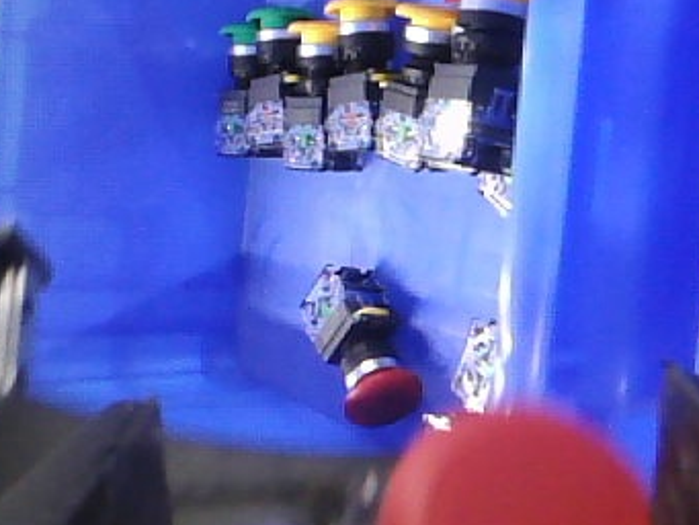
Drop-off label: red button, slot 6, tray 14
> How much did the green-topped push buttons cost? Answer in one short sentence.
The photo can't tell me what they cost.
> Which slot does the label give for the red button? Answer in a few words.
Slot 6
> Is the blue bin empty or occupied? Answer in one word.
Occupied
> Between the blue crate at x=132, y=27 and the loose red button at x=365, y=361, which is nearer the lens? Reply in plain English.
The loose red button.
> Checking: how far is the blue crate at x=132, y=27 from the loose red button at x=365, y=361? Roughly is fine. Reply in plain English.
Approximately 247 mm.
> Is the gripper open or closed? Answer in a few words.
It looks open
